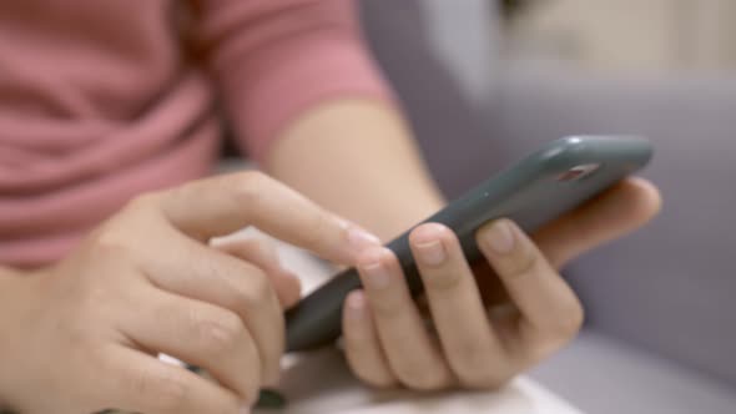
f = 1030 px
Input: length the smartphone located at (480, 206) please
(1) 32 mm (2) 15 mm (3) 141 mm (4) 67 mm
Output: (3) 141 mm
